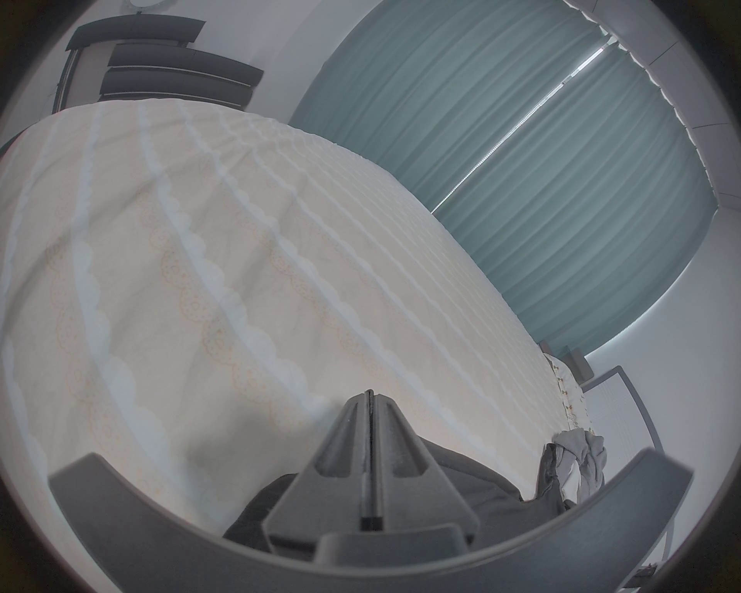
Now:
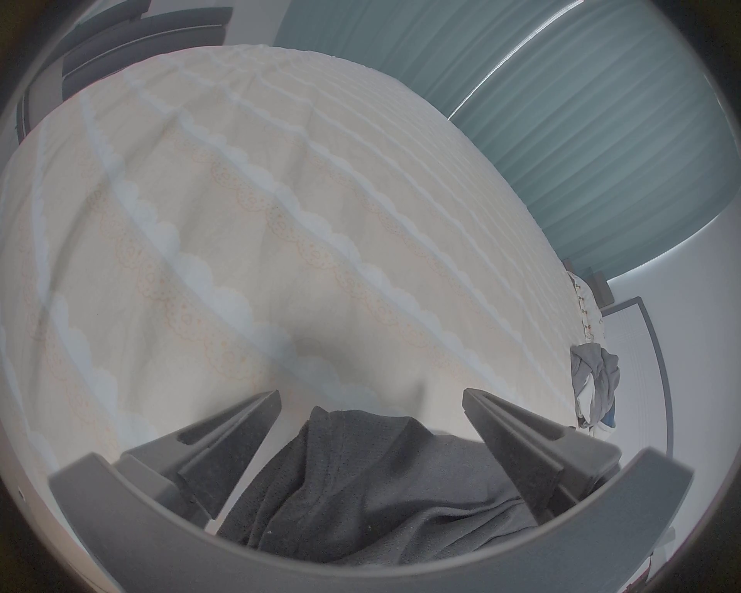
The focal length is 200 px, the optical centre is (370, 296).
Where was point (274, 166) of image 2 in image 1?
[231, 265]
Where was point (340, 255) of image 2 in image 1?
[280, 386]
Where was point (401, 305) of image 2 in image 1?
hidden
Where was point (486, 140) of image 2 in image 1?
[465, 232]
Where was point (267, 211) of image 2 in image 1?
[206, 323]
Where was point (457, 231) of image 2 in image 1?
[428, 341]
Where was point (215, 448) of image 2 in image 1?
on the gripper
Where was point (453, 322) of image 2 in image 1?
hidden
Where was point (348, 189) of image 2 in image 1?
[307, 300]
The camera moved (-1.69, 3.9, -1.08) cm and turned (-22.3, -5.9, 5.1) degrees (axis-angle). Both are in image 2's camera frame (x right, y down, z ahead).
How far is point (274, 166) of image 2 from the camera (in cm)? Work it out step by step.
In image 1: (231, 265)
Lens distortion: too large to triangulate
Depth ~ 12.9 cm
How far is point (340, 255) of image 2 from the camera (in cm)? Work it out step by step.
In image 1: (280, 386)
Lens distortion: too large to triangulate
Depth ~ 13.3 cm
